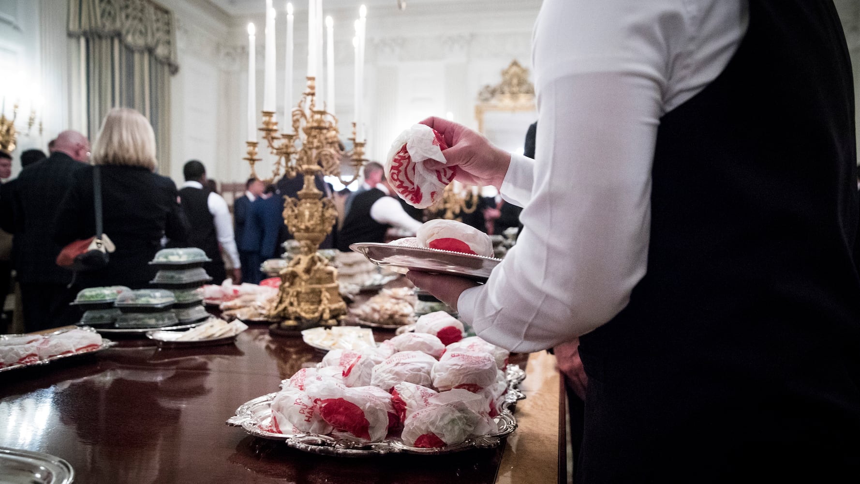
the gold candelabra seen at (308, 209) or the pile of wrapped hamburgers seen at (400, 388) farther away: gold candelabra
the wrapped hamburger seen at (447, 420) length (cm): 13.3
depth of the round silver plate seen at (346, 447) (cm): 99.9
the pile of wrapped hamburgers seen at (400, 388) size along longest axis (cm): 37.8
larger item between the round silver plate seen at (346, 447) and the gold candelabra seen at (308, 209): gold candelabra
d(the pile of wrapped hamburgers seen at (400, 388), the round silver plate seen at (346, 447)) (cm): 12.9
